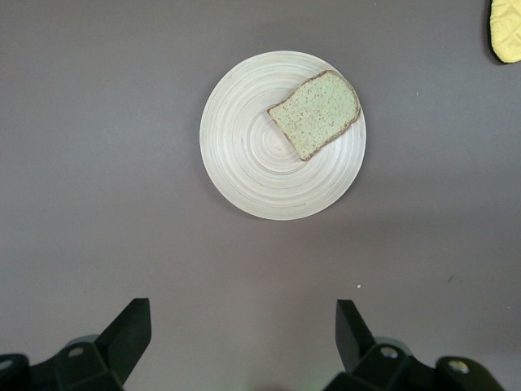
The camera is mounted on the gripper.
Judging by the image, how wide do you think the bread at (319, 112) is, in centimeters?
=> 14.1
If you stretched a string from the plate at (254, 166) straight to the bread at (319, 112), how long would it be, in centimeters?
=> 15.7
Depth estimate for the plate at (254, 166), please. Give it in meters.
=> 0.610
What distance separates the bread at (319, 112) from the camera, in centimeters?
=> 56.1
